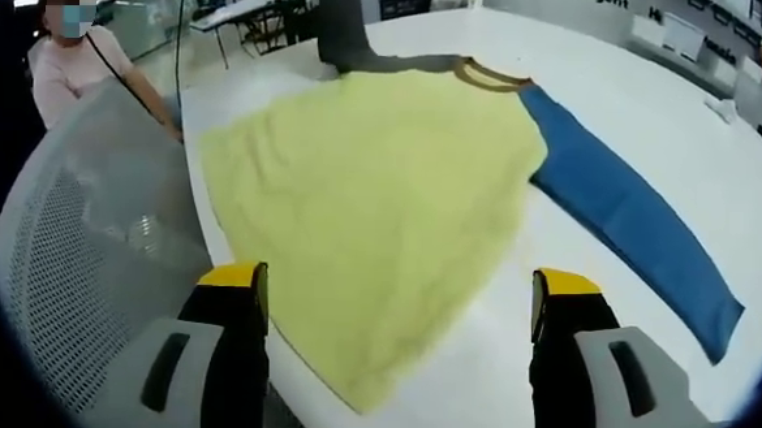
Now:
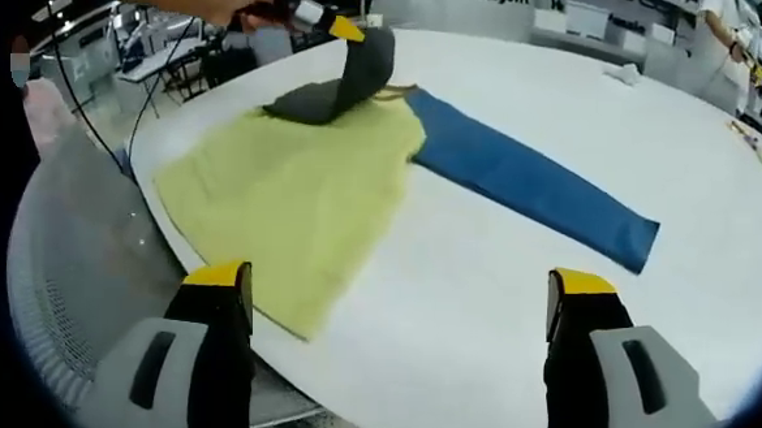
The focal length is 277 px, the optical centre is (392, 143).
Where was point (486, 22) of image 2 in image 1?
[583, 20]
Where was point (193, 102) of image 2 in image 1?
[268, 57]
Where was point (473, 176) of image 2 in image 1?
[597, 215]
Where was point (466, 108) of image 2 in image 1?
[585, 119]
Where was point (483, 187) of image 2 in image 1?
[607, 234]
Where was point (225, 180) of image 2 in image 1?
[288, 162]
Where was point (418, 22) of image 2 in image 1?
[514, 8]
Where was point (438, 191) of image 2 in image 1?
[558, 231]
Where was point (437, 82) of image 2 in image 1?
[546, 81]
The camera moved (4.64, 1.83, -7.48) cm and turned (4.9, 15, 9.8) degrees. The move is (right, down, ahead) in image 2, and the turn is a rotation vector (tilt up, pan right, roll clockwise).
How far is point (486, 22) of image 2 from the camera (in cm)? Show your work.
Match in image 1: (583, 20)
Lens distortion: too large to triangulate
Estimated depth ≈ 244.5 cm
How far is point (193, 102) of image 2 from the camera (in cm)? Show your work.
Match in image 1: (268, 57)
Lens distortion: too large to triangulate
Estimated depth ≈ 58.1 cm
